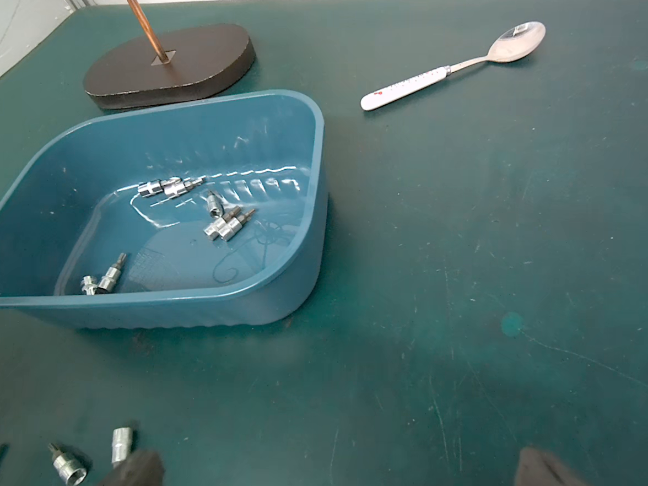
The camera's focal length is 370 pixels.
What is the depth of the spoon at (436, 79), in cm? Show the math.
True size ≈ 18.7 cm
Endpoints: (371, 110), (545, 29)
Apparent size = √((545 − 371)² + (110 − 29)²) = 192 px
Depth = focal length × true size / apparent size = 370 × 18.7 / 192 = 36.0 cm
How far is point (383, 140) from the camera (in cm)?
34.0
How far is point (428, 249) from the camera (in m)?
0.269
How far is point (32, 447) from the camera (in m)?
0.245
